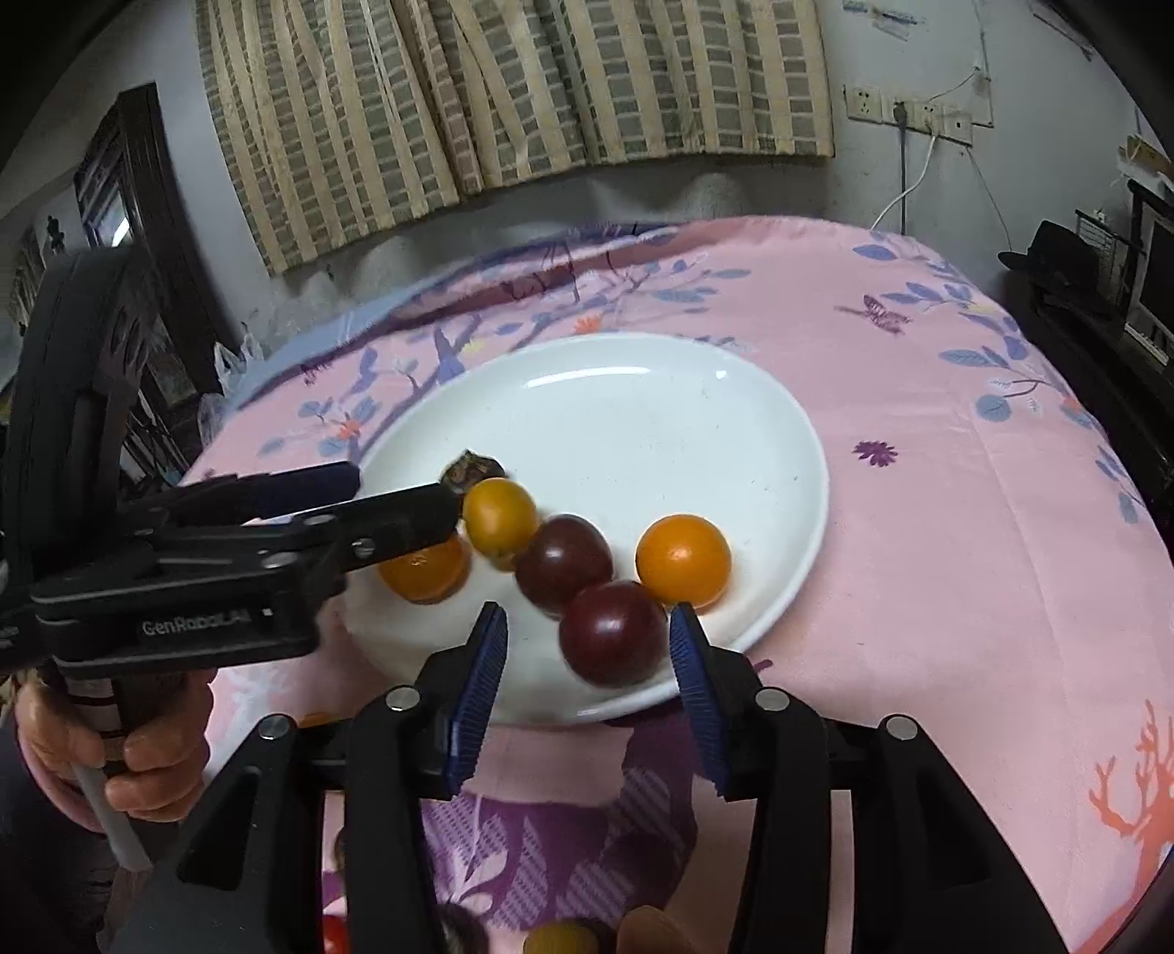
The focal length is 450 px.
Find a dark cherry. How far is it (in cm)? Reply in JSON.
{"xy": [564, 558], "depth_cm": 17.0}
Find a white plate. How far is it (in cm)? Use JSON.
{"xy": [621, 432], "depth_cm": 26.9}
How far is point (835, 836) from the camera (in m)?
0.108
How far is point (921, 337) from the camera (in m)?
0.282
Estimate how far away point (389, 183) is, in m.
0.729
